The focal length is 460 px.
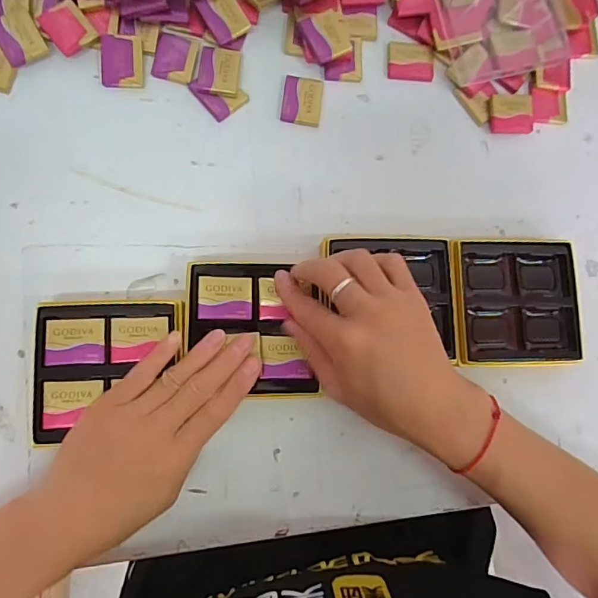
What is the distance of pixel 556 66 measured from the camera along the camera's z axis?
0.40 m

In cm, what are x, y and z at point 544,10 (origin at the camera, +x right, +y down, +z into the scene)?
(21.8, -25.6, 40.4)

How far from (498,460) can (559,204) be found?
0.796 ft

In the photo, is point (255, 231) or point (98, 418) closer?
point (98, 418)

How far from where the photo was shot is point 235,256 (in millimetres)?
357

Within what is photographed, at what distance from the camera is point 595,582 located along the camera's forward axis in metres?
0.29

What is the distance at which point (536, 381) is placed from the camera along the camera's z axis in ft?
1.20

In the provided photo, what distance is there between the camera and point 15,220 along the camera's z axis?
1.129 ft

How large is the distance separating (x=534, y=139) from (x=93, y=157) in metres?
0.37

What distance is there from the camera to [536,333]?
0.35 meters

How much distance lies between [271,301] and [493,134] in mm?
245

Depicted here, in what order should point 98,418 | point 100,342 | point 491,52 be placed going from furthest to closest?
point 491,52 → point 100,342 → point 98,418

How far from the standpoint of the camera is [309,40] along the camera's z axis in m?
0.37

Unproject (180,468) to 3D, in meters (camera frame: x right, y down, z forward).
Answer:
(-0.075, 0.108, 0.289)

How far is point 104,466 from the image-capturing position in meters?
0.27

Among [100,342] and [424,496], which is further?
[424,496]

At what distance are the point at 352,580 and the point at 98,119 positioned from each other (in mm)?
379

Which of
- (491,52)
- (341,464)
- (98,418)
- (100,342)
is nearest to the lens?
(98,418)

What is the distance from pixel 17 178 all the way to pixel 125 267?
0.353 ft

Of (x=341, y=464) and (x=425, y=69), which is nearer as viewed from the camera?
(x=341, y=464)

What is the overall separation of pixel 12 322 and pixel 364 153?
30.3 centimetres

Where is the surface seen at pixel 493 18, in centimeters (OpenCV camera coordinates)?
(16.9, -24.3, 39.5)

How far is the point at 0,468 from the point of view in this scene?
1.061 ft
